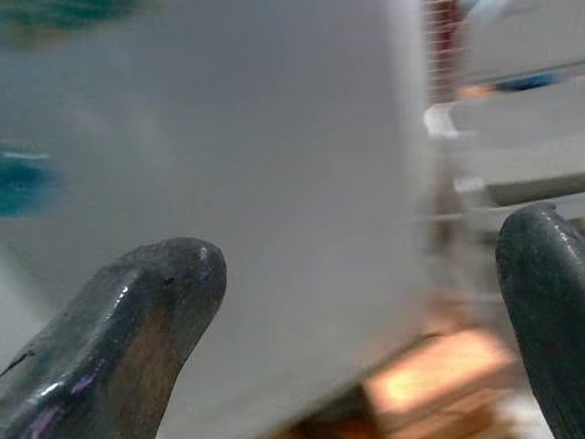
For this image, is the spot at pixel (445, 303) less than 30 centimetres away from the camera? no
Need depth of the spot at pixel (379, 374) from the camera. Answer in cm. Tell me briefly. 78.7 centimetres.
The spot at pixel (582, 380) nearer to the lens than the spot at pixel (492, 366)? yes
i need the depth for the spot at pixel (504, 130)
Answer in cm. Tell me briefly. The spot at pixel (504, 130) sits about 84.8 centimetres away.
